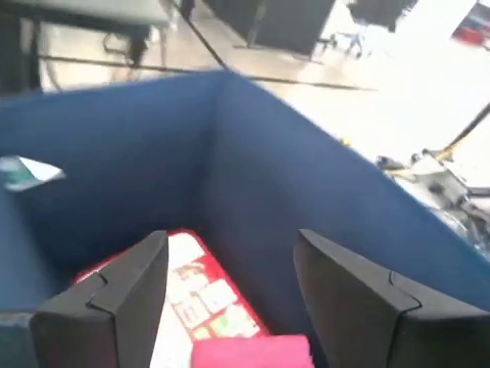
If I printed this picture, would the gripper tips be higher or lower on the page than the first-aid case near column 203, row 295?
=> Higher
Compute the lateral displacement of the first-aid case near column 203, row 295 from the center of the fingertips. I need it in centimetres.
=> Left 0.8 centimetres
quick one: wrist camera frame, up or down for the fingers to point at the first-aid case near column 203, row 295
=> Down
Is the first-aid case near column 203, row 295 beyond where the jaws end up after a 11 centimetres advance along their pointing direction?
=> Yes
